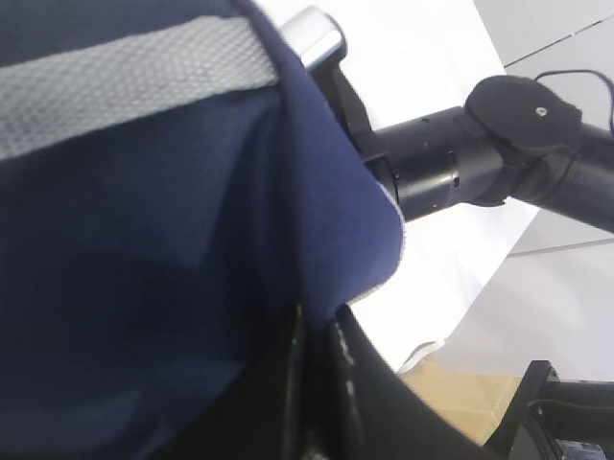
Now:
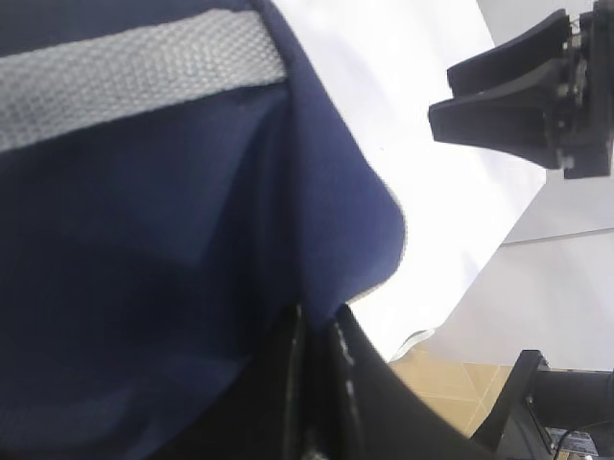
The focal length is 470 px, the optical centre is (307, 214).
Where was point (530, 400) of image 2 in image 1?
[539, 411]
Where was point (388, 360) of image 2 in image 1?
[394, 367]
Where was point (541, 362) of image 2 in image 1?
[551, 373]
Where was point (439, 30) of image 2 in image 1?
[443, 41]
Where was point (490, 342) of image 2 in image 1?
[500, 353]
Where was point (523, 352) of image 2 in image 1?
[532, 363]
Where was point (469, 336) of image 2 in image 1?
[479, 347]
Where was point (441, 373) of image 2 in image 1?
[451, 384]
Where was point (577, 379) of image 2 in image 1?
[587, 390]
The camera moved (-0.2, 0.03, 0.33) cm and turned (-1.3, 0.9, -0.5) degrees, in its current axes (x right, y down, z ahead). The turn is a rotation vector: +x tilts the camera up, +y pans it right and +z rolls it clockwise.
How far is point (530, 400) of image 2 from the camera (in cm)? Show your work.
In image 1: (539, 411)
Lens distortion: small
With the camera's turn undone = (539, 411) rotated by (1.3, -0.9, 0.5) degrees = (526, 399)
Parallax in x = 526 − 530 = -4 px, too small to triangulate
Estimated depth ≈ 58.5 cm
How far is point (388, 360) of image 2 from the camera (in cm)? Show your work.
In image 1: (394, 367)
Lens distortion: small
With the camera's turn undone = (394, 367) rotated by (1.3, -0.9, 0.5) degrees = (385, 356)
Parallax in y = 356 − 360 = -4 px, too small to triangulate
Estimated depth ≈ 44.5 cm
